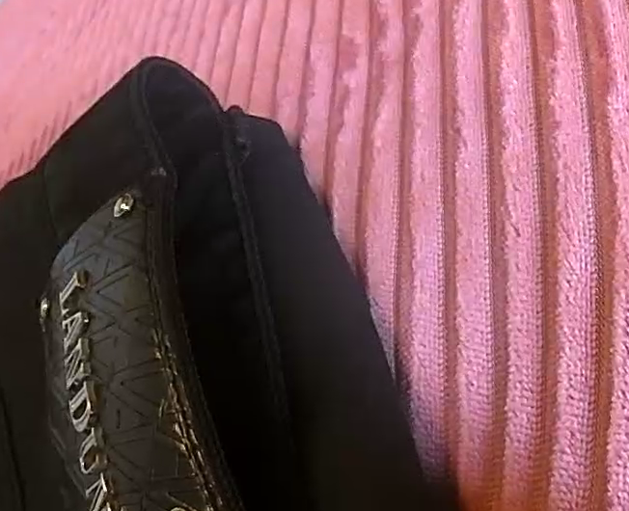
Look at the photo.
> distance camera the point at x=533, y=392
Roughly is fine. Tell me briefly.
5 inches from the camera.
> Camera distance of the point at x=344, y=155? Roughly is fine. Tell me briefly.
Close to 7 inches.
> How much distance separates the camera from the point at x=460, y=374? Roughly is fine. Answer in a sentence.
I'd say 5 inches.
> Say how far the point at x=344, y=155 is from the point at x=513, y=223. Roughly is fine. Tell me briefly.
Estimated: 2 inches.
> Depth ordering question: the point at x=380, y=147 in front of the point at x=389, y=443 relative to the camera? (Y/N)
N
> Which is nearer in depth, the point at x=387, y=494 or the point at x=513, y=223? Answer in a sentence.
I'd say the point at x=387, y=494.
